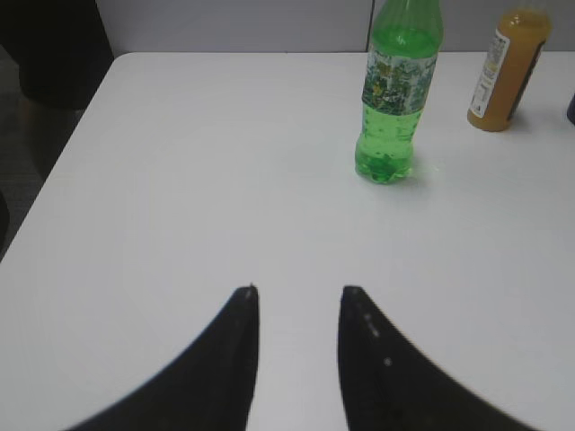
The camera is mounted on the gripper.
Question: Which way is the green bottle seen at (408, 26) from the fingertips, left or right, and how far?
A. right: 96mm
B. left: 96mm
Answer: A. right: 96mm

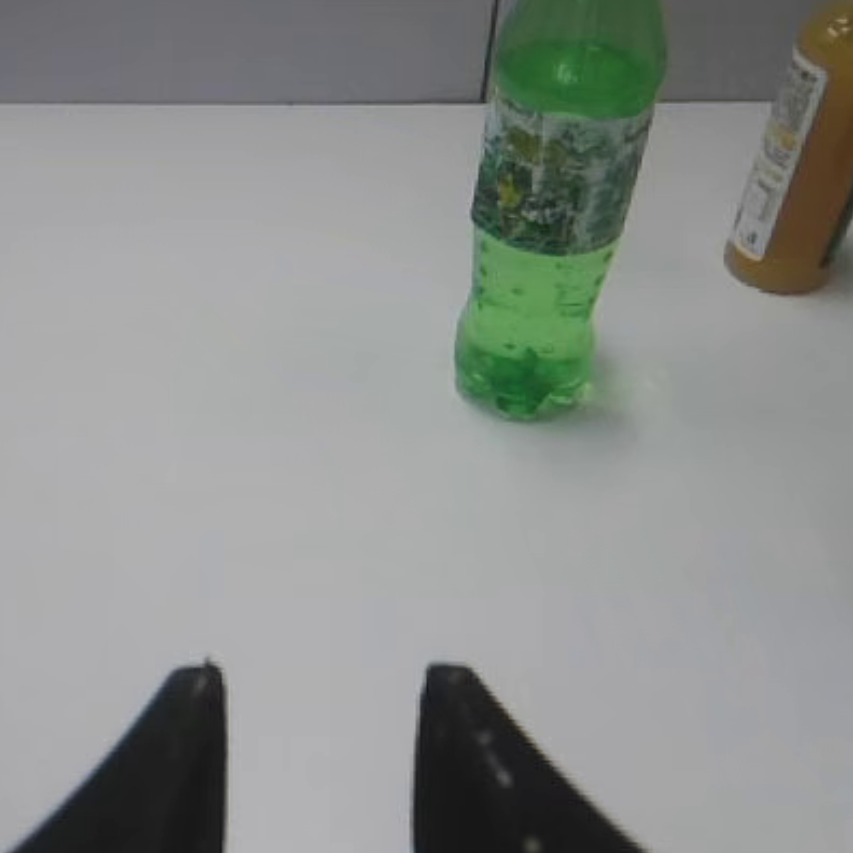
Question: Which way is the green bottle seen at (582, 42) from the fingertips, left or right, and how far?
A. right: 96mm
B. left: 96mm
Answer: A. right: 96mm

